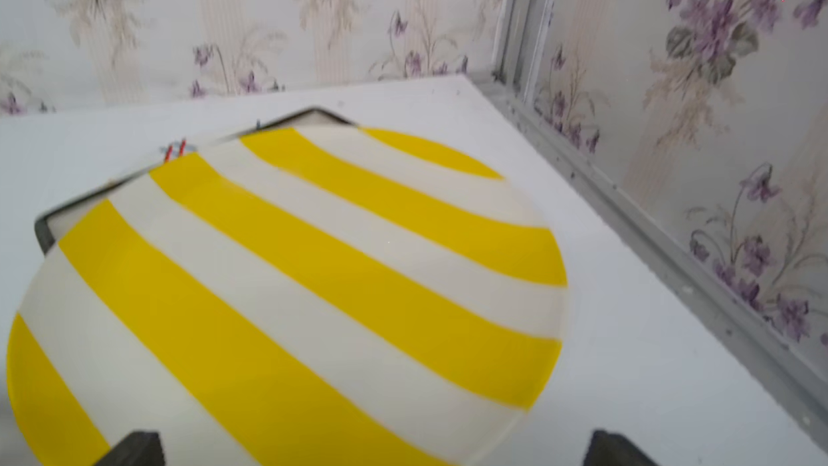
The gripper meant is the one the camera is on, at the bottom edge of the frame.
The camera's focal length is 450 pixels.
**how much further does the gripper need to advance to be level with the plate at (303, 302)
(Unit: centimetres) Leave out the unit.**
12.3

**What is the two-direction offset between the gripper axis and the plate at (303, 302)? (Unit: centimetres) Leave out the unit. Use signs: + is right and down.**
-3.5, 5.9

